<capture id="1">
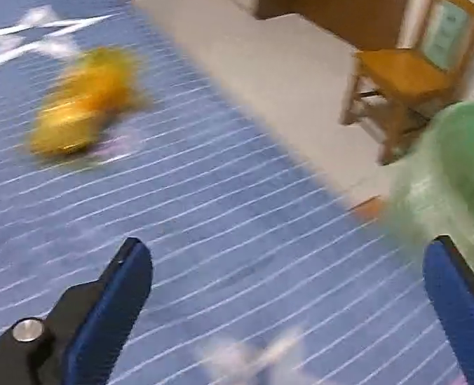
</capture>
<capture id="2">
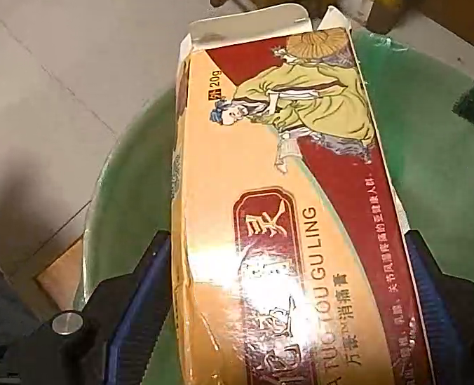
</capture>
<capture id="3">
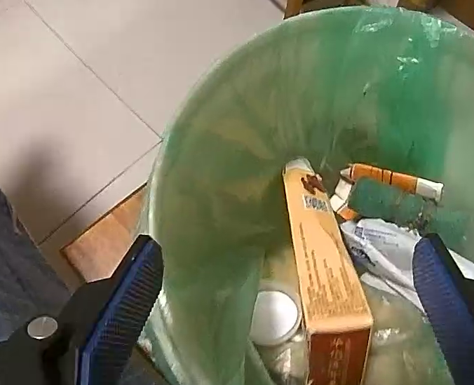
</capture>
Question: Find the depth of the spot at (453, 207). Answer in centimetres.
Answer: 26.9 centimeters

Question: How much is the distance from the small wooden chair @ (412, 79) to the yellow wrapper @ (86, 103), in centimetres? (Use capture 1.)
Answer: 113.9 centimeters

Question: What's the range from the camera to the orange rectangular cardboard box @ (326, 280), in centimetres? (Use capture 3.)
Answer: 19.5 centimeters

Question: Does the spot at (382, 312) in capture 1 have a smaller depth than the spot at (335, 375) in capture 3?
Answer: no

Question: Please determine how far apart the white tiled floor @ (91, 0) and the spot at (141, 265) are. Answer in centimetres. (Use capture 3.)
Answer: 130.4 centimeters

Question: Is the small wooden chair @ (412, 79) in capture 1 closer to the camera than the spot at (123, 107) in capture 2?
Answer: no

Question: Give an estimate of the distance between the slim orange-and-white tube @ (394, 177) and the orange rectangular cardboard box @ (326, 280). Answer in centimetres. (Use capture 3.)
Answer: 12.3 centimeters

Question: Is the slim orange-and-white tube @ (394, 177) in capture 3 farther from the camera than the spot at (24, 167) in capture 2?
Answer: no

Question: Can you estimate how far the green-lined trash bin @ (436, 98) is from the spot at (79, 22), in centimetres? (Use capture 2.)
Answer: 120.8 centimeters

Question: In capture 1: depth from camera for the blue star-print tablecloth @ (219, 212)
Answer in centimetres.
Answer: 26.8 centimeters

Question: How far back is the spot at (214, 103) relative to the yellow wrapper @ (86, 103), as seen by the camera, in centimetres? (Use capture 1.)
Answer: 5.7 centimeters

